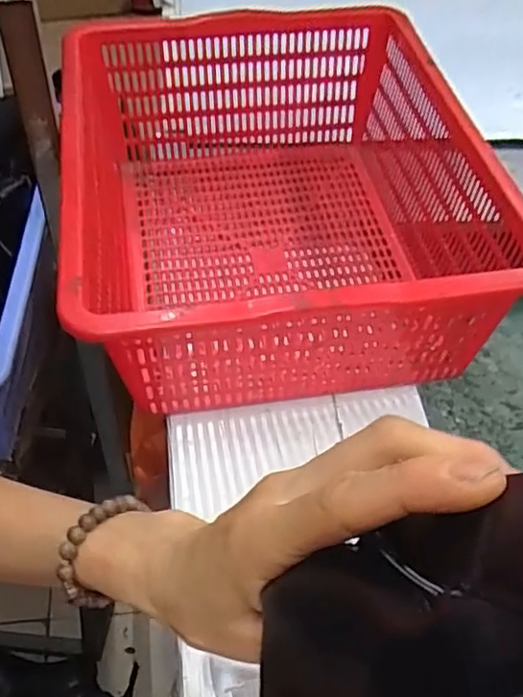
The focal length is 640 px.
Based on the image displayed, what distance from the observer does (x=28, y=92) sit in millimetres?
633

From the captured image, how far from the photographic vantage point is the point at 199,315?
1.506ft

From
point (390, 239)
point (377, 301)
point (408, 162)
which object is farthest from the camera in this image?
point (408, 162)

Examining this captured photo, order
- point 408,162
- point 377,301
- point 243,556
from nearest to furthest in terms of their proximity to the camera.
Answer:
1. point 243,556
2. point 377,301
3. point 408,162

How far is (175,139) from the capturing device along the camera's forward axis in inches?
33.65

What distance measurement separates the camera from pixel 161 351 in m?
0.497

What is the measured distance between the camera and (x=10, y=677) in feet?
3.444

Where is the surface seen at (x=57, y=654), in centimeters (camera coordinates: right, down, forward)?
(-38.4, 57.5, 110.1)

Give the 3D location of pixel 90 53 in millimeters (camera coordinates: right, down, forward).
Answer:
(-187, -305, 776)

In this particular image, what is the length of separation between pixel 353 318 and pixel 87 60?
0.471 metres

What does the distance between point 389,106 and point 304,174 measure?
0.417ft

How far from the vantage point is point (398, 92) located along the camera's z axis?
0.838 m

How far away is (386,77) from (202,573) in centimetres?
73.1

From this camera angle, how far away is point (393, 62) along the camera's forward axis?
82.1cm

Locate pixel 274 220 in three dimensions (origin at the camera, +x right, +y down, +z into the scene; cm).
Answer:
(1.5, -13.7, 79.8)

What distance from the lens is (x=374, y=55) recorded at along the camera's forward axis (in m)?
0.828

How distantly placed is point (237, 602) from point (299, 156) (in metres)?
0.726

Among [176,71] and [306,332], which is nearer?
[306,332]

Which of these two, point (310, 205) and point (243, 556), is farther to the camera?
point (310, 205)

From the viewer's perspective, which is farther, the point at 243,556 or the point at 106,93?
the point at 106,93

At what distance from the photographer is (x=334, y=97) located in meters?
0.856

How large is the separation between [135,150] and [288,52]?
209mm

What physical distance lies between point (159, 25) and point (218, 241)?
9.14 inches
